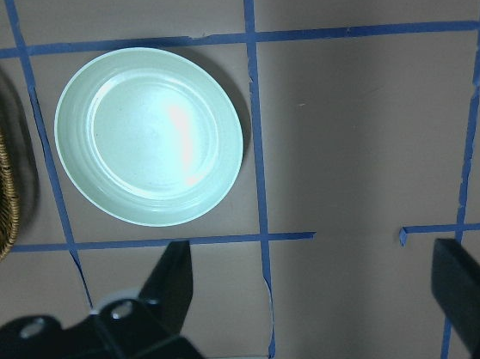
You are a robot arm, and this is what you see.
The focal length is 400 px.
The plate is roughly 8 in across.
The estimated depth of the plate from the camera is 17 in.
